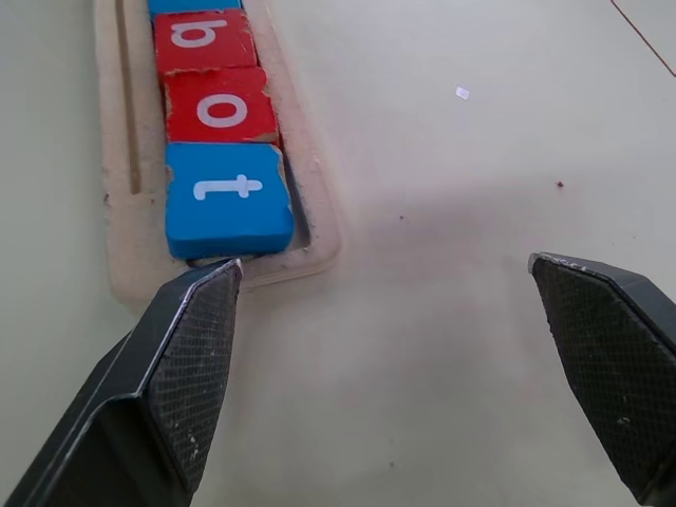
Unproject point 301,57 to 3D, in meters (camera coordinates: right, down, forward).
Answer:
(-0.011, -0.072, 0.151)

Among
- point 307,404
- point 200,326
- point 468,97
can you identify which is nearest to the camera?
point 200,326

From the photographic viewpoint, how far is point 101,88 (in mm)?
126

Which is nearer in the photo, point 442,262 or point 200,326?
point 200,326

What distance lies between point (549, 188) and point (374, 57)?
7.9 centimetres

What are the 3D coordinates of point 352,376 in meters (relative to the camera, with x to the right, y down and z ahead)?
(0.005, 0.031, 0.104)

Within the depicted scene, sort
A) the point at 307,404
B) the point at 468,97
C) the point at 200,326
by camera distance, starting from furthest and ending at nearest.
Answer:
1. the point at 468,97
2. the point at 307,404
3. the point at 200,326

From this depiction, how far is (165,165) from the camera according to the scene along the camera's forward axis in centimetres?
11.6

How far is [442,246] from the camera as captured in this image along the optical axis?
0.122 m

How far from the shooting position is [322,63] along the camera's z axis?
15.1 cm

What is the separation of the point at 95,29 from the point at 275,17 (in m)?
0.063

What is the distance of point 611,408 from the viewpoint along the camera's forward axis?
0.239 feet

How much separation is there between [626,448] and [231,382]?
0.079 meters

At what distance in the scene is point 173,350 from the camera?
64 mm

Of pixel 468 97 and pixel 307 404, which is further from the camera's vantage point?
pixel 468 97

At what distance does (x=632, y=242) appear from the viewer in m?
0.127

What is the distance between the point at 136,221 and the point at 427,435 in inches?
3.53

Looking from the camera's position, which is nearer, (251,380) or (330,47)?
(251,380)

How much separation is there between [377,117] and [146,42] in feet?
0.264

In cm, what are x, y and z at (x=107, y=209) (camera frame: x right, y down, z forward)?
(-5.8, -1.1, 10.7)

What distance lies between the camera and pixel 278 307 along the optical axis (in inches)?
4.29

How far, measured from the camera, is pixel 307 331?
0.353 feet

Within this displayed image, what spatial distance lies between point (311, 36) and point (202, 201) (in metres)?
0.092
